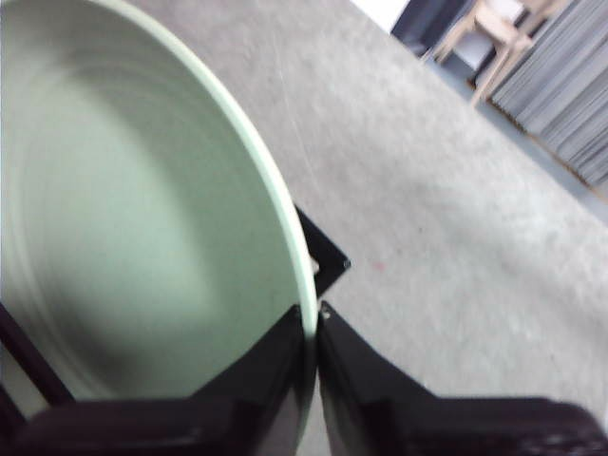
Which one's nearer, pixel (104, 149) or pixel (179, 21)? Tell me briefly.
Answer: Pretty sure it's pixel (104, 149).
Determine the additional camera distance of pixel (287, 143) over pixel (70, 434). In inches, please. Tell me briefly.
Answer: It's 16.0 in deeper.
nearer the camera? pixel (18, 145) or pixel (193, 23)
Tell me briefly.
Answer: That's pixel (18, 145).
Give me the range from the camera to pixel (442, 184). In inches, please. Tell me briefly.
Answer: That's 21.8 in.
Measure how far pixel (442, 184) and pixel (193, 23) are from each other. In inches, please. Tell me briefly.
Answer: 14.4 in
